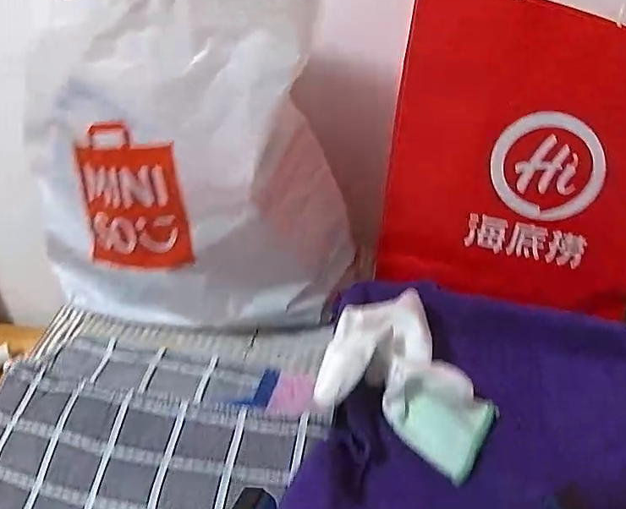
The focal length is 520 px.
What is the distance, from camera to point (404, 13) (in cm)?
41.3

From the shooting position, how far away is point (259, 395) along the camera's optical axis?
356 millimetres

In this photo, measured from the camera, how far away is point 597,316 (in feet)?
1.32

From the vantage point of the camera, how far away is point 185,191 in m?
0.30

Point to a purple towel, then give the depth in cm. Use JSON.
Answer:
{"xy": [572, 422], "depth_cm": 33.8}

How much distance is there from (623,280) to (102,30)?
1.383ft

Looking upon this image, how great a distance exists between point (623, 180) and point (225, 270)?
294mm

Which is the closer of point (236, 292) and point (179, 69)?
point (179, 69)

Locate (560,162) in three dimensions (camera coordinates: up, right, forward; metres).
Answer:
(0.073, 0.172, 0.341)

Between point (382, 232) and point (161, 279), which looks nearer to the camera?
point (161, 279)

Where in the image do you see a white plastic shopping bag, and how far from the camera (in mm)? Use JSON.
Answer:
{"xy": [166, 117], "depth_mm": 283}

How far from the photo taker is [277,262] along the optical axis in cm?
36.2

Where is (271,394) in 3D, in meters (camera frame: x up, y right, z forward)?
(-0.097, -0.031, 0.357)

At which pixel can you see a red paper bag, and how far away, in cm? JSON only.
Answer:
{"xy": [538, 151], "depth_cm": 34.2}

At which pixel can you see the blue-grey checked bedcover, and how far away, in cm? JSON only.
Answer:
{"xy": [98, 456], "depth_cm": 30.7}

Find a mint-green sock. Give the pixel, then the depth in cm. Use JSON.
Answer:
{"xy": [453, 430], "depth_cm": 30.8}

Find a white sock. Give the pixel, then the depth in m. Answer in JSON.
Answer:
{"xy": [369, 337], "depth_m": 0.308}

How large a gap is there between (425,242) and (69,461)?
309 millimetres

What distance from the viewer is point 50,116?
0.31m

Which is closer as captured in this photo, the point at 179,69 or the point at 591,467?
the point at 179,69

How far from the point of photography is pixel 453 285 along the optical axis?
42.0cm

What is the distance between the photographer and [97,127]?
29.3 centimetres

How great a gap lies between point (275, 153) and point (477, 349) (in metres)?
0.22
